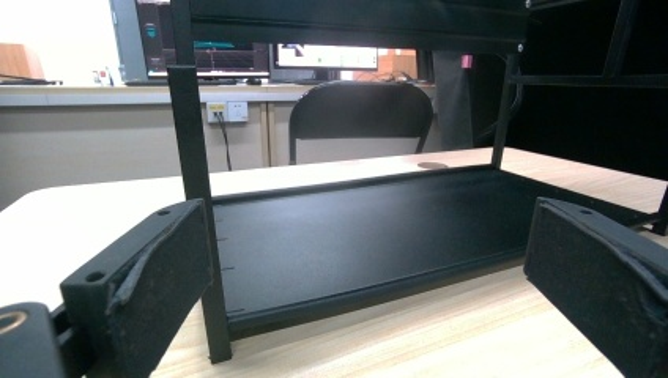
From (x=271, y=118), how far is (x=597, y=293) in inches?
62.58

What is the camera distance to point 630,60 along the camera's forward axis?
1056 mm

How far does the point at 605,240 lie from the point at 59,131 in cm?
163.1

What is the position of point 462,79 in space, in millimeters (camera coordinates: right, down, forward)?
(597, -514, 1592)

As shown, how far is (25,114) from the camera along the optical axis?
1.217 metres

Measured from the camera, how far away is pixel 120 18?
1.632 metres

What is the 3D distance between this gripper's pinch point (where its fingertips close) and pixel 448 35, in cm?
30.2

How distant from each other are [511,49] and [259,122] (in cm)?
131.0

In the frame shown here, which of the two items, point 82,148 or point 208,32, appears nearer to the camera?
point 208,32

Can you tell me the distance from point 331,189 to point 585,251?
1.053 ft

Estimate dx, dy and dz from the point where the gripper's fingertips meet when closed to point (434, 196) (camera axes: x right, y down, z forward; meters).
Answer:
(0.100, 0.000, 0.263)

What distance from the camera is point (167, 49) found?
65.07 inches

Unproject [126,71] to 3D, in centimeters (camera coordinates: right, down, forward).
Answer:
(-103.6, -59.0, 170.1)

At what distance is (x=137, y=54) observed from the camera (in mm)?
1697

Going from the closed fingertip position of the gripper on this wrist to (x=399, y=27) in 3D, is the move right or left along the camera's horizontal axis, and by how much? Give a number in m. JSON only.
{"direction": "right", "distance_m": 0.053}

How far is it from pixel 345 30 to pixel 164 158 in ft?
4.412

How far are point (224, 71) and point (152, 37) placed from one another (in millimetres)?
366

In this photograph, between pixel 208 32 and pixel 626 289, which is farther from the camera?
pixel 208 32

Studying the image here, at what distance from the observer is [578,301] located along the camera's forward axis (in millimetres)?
75

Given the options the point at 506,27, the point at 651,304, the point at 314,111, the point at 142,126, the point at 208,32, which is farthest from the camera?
the point at 142,126

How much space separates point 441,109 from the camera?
1786 mm

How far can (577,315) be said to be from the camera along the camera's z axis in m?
0.076

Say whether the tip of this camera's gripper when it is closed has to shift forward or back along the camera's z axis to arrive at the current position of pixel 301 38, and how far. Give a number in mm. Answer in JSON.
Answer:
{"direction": "forward", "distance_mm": 187}

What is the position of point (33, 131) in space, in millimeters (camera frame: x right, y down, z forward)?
(-1094, -212, 1239)

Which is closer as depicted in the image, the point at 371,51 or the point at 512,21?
the point at 512,21

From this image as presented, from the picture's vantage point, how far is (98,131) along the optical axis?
131.9 centimetres

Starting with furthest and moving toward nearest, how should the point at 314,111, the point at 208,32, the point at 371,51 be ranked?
the point at 371,51 → the point at 314,111 → the point at 208,32
